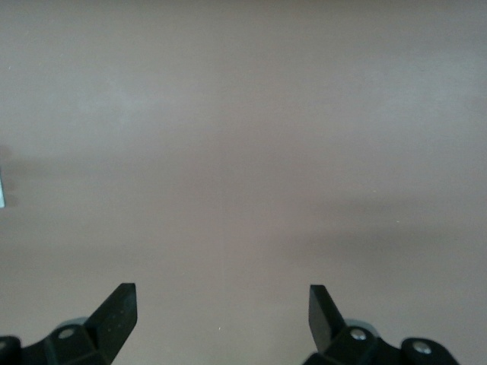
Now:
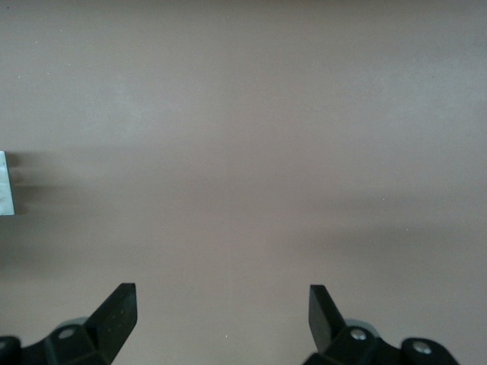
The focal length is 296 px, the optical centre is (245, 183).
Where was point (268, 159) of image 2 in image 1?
[261, 151]
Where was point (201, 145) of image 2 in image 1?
[194, 137]
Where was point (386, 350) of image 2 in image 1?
on the gripper
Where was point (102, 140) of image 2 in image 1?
[94, 131]
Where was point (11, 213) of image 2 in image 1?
[2, 205]
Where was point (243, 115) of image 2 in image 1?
[236, 107]
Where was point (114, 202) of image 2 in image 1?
[106, 194]
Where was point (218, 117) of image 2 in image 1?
[211, 109]
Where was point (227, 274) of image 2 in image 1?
[220, 267]
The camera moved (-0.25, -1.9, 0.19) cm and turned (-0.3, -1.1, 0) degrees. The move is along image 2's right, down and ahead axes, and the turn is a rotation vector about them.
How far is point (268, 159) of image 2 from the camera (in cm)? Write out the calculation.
Same point in image 1: (261, 151)
Lens distortion: small
With the camera's turn undone = (261, 151) rotated by (0.3, 1.1, 0) degrees = (267, 149)
Shift in y = 149 - 159 = -10 px
Pixels from centre = 149 - 183 = -34 px
Depth = (focal length × move down - pixels from centre × move ahead) / shift = (296 × (-1.9) - (-34) × 0.19) / (-10) = (-562.4 - (-6.46)) / (-10) = -555.94 / (-10) = 55.6 cm
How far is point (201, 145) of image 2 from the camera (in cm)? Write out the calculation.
Same point in image 1: (194, 137)
Lens distortion: small
With the camera's turn undone = (194, 137) rotated by (0.3, 1.1, 0) degrees = (200, 136)
Shift in y = 136 - 145 = -9 px, too small to triangulate
Depth by eye ≈ 55.5 cm
